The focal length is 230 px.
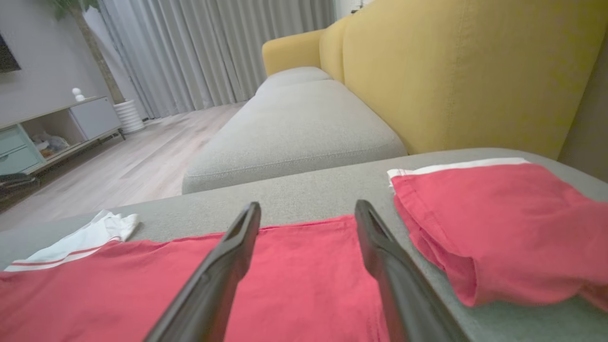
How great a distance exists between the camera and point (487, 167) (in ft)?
0.740

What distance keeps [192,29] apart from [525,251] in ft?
12.782

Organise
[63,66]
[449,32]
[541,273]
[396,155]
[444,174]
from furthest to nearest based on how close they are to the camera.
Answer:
[63,66]
[396,155]
[449,32]
[444,174]
[541,273]

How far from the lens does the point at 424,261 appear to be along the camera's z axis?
18.8 cm

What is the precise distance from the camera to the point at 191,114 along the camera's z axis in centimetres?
325.9

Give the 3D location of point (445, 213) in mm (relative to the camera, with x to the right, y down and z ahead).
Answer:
(113, 19, 185)

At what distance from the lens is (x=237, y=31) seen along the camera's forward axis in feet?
9.898

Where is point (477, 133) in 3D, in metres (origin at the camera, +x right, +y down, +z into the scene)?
(0.351, -0.114, 0.466)

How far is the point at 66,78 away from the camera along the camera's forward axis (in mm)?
2296

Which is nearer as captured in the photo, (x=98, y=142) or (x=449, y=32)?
(x=449, y=32)

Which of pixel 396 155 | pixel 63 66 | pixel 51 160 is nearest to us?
pixel 396 155

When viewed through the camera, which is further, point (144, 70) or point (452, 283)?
point (144, 70)

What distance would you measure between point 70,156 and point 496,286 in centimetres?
347.7

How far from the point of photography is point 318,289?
17.5cm

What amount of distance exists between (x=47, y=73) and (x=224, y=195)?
10.345 ft

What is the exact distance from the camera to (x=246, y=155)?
554 mm

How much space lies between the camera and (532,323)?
5.45 inches

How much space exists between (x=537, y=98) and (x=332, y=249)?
52.8 cm

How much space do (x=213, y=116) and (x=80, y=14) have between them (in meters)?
1.652

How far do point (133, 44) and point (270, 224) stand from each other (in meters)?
4.081

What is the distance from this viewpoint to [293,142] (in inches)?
21.98

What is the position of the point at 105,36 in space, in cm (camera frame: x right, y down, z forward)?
(-256.6, -197.9, 287.5)

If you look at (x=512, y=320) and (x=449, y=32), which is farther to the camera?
(x=449, y=32)
